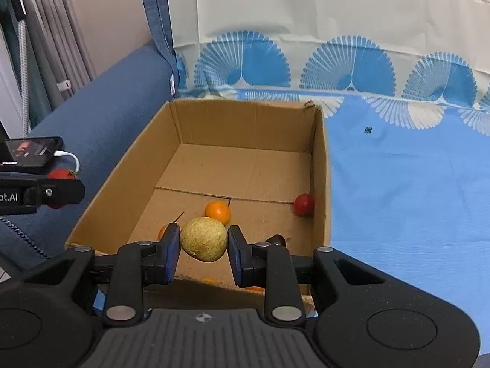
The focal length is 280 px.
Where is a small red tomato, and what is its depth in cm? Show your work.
Pixel: (304, 204)
Edge pixels: (303, 193), (303, 216)
Apparent span = 216 − 193 = 23 px
Physical span ≈ 3.4 cm
Depth = focal length × physical span / apparent span = 280 × 3.4 / 23 = 41.4 cm
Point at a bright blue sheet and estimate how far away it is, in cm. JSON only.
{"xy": [415, 185], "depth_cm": 42.2}
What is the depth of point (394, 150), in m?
0.499
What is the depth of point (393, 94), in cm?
63.8
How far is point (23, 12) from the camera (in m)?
0.628
